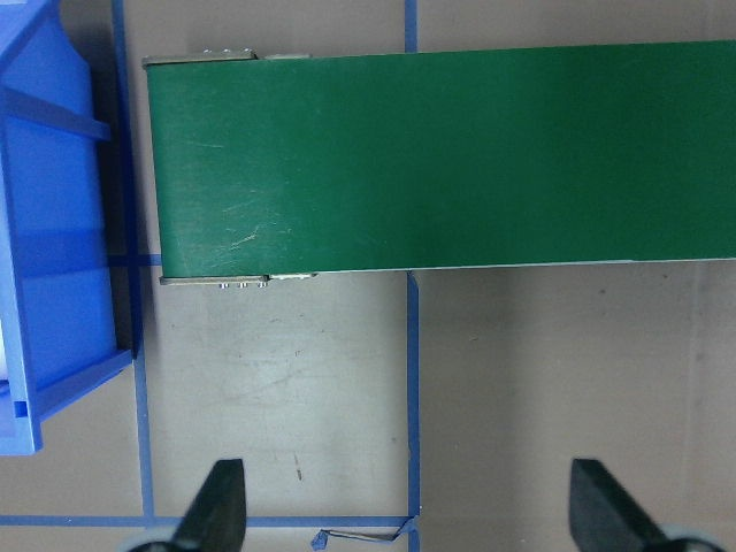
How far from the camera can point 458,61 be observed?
368mm

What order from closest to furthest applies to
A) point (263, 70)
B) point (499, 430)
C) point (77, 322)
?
point (263, 70) → point (77, 322) → point (499, 430)

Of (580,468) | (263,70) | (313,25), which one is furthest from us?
(313,25)

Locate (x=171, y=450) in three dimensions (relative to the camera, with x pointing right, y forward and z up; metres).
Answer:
(-0.177, 0.473, -0.153)

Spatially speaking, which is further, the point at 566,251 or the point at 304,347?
the point at 304,347

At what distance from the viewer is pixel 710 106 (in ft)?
1.208

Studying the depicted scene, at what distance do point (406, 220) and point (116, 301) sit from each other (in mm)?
264

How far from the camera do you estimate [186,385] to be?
466 mm

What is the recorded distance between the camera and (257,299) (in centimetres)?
45.7

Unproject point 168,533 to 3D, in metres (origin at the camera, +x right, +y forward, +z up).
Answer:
(-0.183, 0.481, -0.230)

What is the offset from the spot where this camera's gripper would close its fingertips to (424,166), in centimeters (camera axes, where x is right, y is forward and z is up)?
(2.6, 21.6, 13.7)

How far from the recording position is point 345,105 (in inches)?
14.69

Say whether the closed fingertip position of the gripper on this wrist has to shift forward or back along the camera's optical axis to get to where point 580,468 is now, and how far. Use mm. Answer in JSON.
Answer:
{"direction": "back", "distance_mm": 21}

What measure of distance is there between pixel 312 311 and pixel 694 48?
1.123 ft

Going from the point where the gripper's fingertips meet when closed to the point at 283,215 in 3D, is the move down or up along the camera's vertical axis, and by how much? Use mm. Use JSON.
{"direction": "up", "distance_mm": 102}

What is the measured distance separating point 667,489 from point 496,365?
0.189 metres

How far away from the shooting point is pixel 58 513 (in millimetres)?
482

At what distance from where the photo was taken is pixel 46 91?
14.44 inches

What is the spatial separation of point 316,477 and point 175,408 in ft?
0.455

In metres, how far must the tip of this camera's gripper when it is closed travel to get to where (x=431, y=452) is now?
0.325

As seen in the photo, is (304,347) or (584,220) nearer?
(584,220)

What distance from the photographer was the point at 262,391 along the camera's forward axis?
465 millimetres

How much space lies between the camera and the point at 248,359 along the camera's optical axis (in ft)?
1.518

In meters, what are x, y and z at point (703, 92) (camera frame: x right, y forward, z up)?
(0.230, 0.368, 0.129)

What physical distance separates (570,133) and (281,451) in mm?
349

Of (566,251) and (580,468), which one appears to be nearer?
(580,468)

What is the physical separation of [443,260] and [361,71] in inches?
5.64
